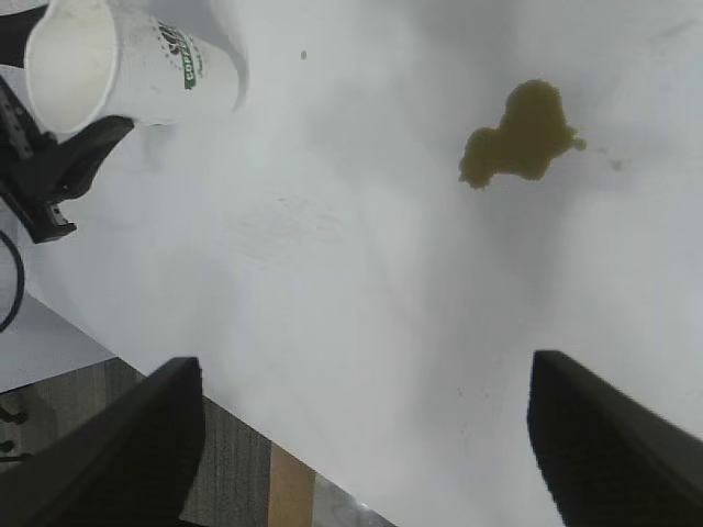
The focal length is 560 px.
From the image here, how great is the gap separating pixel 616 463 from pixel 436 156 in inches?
10.70

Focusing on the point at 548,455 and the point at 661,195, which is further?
the point at 661,195

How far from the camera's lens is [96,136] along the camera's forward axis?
1.151ft

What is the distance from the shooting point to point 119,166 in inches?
22.13

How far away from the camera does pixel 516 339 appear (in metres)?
0.329

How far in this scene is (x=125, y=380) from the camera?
221.4 centimetres

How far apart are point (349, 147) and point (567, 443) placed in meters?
0.303

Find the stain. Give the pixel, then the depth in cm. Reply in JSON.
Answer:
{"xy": [519, 134], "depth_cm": 30.7}

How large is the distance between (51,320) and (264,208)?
63.7 cm

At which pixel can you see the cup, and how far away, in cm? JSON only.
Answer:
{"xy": [122, 71], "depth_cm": 31.4}

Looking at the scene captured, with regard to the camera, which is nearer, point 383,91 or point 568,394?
point 568,394

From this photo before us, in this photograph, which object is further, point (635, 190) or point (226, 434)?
point (226, 434)

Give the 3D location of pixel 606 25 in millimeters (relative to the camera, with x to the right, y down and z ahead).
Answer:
(121, -108, 273)

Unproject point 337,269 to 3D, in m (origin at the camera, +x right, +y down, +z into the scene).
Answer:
(-0.013, 0.013, 0.406)

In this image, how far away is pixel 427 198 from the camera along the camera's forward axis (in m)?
0.351

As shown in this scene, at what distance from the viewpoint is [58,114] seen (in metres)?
0.333

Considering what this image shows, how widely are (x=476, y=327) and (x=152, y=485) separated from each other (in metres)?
0.271

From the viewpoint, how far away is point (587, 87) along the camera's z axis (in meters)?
0.282

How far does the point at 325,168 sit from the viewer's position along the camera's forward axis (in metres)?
0.400
